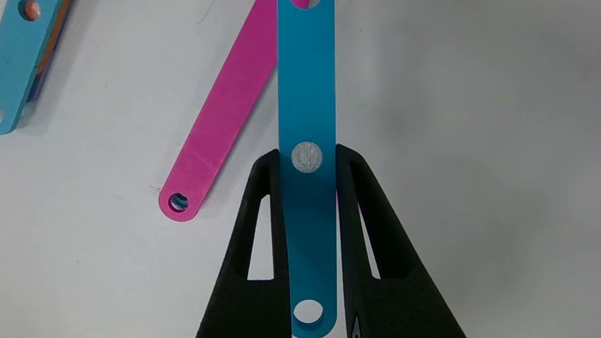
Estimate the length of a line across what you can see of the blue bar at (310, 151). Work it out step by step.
Real size ~ 1.8 cm
Endpoints: (279, 153), (335, 151)
Apparent size = sqrt((335 - 279)**2 + (153 - 151)**2) = 56 px
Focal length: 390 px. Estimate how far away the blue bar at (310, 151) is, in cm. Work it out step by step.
Depth = focal length * real size / apparent size = 390 * 1.8 / 56 = 12.5 cm
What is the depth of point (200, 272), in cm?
20.0
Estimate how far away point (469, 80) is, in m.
0.172
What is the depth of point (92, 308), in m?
0.209
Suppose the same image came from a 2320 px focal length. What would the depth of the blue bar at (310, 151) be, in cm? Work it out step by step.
Depth = focal length * real size / apparent size = 2320 * 1.8 / 56 = 74.6 cm
